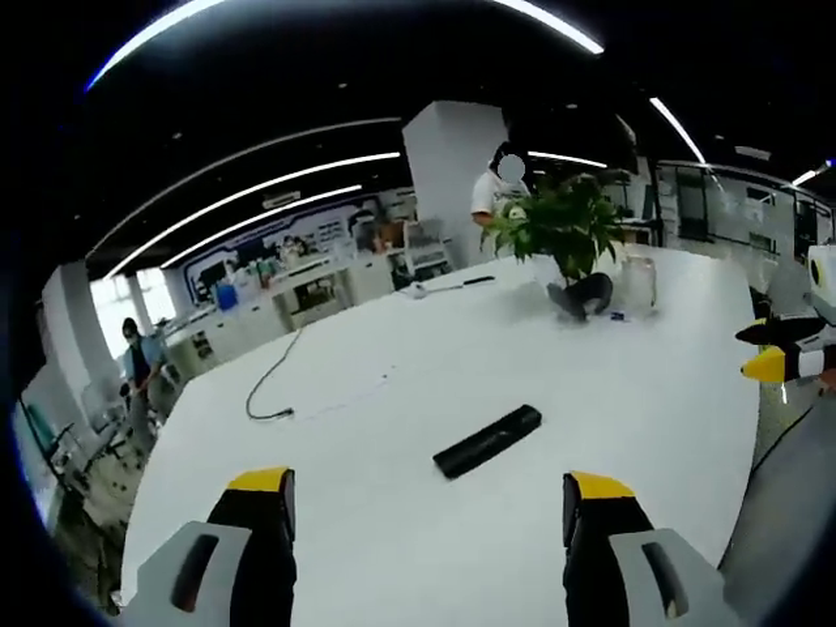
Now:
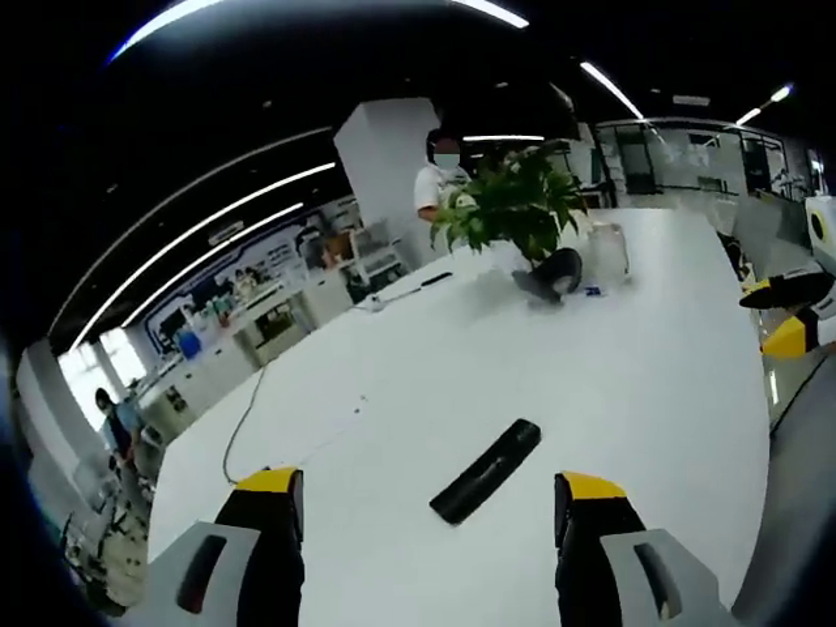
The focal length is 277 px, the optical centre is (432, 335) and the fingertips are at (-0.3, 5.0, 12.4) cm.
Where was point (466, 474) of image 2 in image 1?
[469, 439]
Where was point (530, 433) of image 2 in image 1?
[533, 417]
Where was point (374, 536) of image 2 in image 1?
[376, 480]
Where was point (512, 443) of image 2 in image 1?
[516, 423]
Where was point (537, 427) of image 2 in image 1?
[539, 414]
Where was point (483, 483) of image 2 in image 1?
[485, 449]
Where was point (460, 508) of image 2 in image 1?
[460, 465]
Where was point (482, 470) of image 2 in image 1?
[485, 439]
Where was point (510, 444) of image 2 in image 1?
[513, 423]
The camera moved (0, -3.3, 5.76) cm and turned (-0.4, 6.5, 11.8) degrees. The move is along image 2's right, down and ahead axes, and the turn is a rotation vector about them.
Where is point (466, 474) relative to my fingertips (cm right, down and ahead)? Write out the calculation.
Match in image 1: (469, 439)
Lens distortion: too large to triangulate
Depth ≈ 27.4 cm
Right of the camera ≈ 3.7 cm
Down from the camera ≈ 15.1 cm
Offset = (right, down, depth) − fingertips = (3.7, 15.1, 27.4) − (-0.3, 5.0, 12.4) = (4.0, 10.1, 15.0) cm
If I closed now, would that point be between the fingertips? no
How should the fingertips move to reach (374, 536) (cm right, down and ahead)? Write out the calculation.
Match in image 1: (376, 480)
Lens distortion: too large to triangulate
Depth ≈ 24.5 cm
Right of the camera ≈ -6.5 cm
Down from the camera ≈ 22.4 cm
Offset = (right, down, depth) − fingertips = (-6.5, 22.4, 24.5) − (-0.3, 5.0, 12.4) = (-6.2, 17.4, 12.1) cm
If I closed now, would that point be between the fingertips? no
